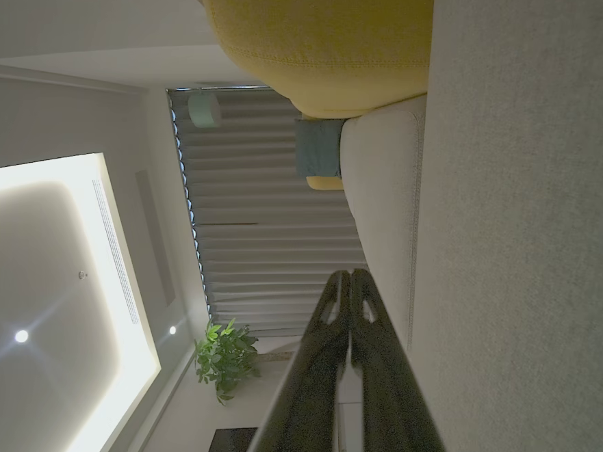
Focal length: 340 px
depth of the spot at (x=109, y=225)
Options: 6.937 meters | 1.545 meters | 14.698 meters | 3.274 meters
3.274 meters
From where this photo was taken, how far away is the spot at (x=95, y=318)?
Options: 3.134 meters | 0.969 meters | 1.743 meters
3.134 meters
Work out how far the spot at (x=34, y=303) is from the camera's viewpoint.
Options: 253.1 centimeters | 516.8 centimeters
253.1 centimeters
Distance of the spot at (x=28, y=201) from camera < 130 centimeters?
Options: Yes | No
No
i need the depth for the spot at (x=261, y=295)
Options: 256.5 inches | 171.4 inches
171.4 inches
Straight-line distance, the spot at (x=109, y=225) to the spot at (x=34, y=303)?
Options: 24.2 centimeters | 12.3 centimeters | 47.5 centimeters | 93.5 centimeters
93.5 centimeters
